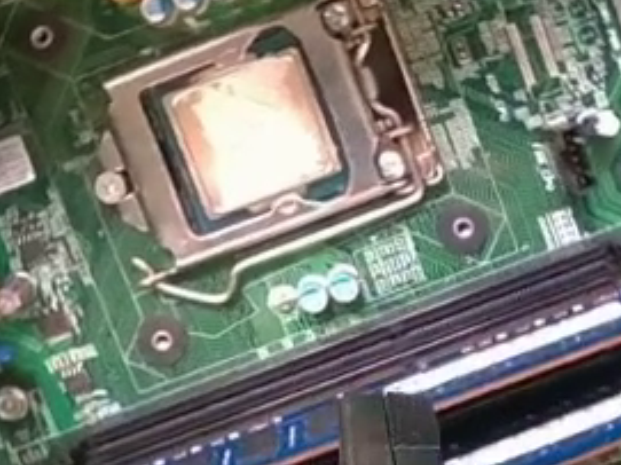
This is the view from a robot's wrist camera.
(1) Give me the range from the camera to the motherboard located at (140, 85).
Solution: about 20.4 centimeters
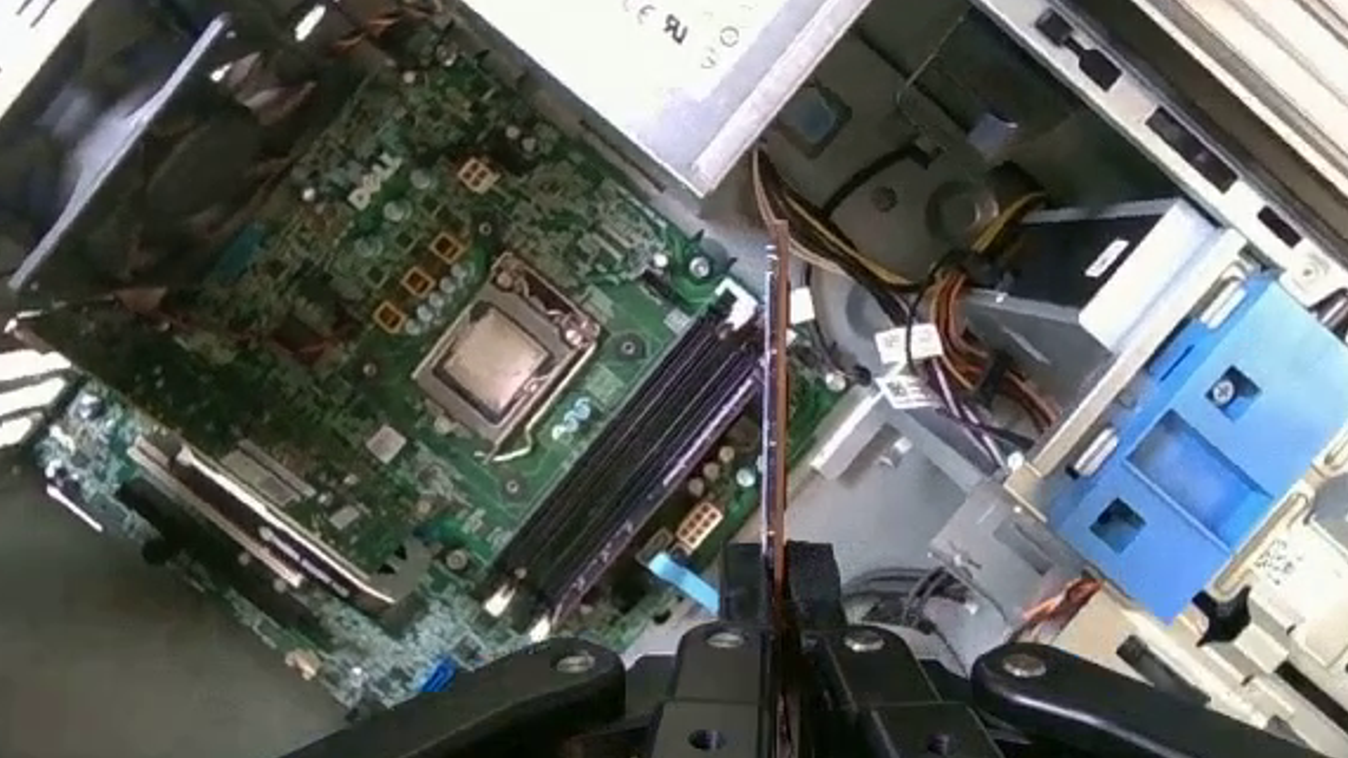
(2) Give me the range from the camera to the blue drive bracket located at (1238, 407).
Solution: about 23.3 centimeters
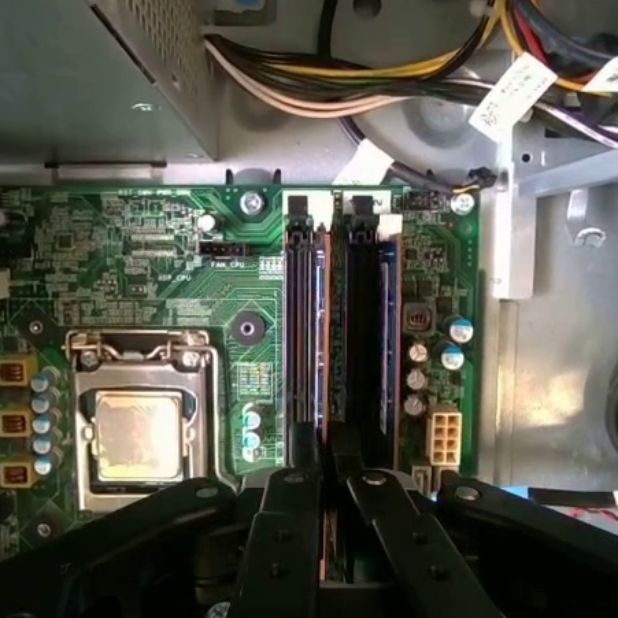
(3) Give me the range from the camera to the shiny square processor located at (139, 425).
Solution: about 18.9 centimeters
